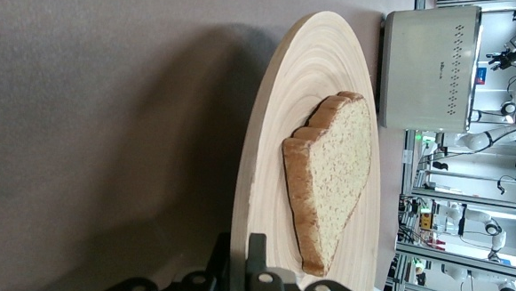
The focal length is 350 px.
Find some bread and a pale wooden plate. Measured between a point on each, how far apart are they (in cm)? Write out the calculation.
Bread: at (327, 155), depth ≈ 22.8 cm
Pale wooden plate: at (317, 63), depth ≈ 23.2 cm
Gap across the image ≈ 6.2 cm
Depth gap = 23.2 - 22.8 = 0.4 cm
Distance = √(gap across the image² + depth gap²) = √(6.2² + 0.4²) = 6.2 cm
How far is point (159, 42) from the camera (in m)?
0.171
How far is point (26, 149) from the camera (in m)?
0.120
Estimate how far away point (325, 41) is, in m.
0.232
